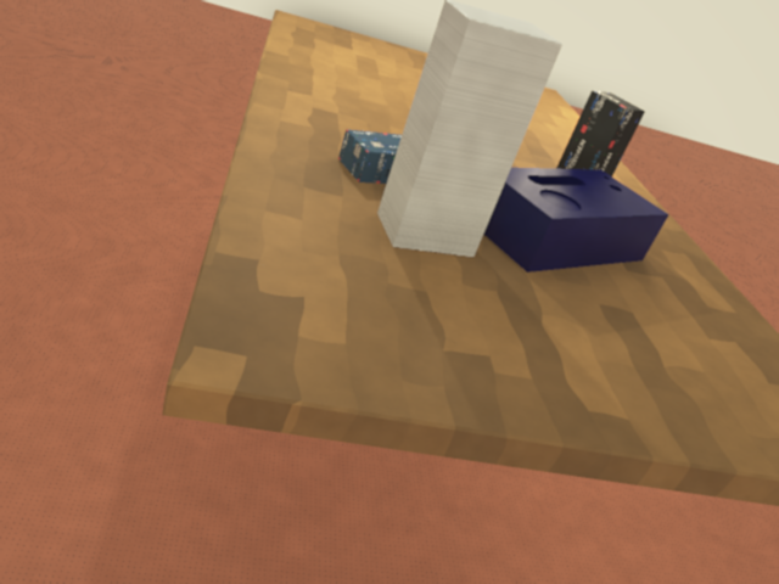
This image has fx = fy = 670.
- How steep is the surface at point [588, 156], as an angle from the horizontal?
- 90°
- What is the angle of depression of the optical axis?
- 31°
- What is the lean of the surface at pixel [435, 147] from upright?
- 0°
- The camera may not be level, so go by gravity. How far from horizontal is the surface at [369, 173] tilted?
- 90°
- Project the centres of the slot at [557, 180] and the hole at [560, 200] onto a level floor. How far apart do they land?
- 6 centimetres
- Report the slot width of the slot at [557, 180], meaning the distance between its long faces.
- 2 centimetres
